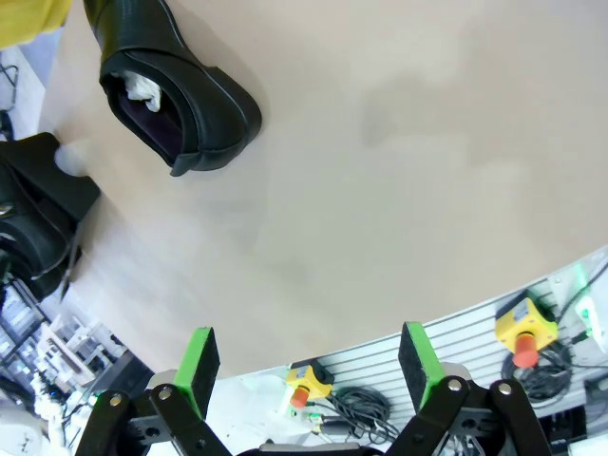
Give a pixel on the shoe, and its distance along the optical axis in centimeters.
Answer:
(175, 94), 23.0 centimeters

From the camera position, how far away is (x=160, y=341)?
2.249 feet

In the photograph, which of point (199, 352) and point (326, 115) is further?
point (326, 115)

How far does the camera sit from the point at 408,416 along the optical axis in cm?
73.8

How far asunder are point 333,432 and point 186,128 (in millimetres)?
885

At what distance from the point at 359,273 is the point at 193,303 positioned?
301 millimetres

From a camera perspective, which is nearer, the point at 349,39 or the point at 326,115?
the point at 349,39

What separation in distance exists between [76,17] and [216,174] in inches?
11.61

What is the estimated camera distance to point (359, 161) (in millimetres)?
297

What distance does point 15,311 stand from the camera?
4.091m

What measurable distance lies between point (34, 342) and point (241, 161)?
5.953 m

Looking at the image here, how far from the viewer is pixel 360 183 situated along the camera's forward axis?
0.309 meters

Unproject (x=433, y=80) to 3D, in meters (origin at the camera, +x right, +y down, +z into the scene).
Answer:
(0.099, -0.118, 0.233)

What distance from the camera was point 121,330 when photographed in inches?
30.03

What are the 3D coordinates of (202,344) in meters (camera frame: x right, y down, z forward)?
(-0.038, 0.042, 0.122)

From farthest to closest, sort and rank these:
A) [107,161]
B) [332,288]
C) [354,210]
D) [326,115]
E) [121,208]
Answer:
1. [121,208]
2. [107,161]
3. [332,288]
4. [354,210]
5. [326,115]

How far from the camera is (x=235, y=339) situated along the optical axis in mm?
546

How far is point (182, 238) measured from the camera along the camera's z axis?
452 mm
